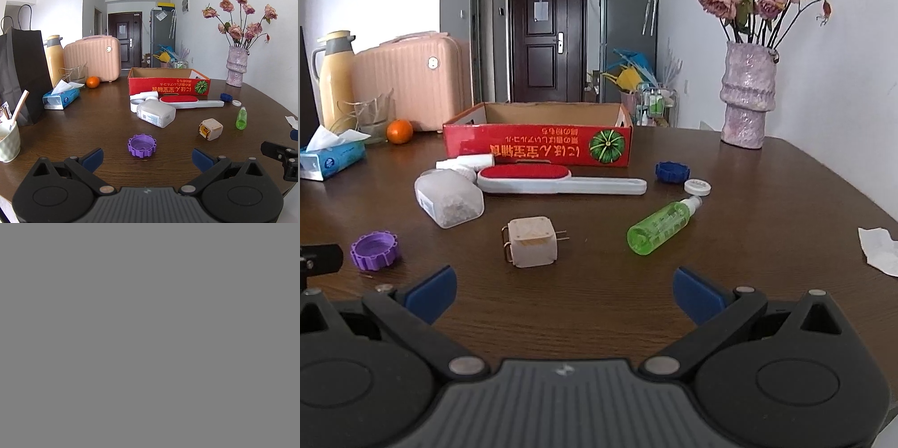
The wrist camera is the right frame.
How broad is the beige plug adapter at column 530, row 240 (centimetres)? I'd put it at 4.9 cm.
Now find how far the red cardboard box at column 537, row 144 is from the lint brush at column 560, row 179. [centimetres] The distance is about 12.8 cm.
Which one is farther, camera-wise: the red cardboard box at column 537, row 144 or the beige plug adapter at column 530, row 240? That would be the red cardboard box.
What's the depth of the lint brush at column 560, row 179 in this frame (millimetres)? That's 442 mm.
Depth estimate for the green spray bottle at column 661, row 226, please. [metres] That's 0.330 m.
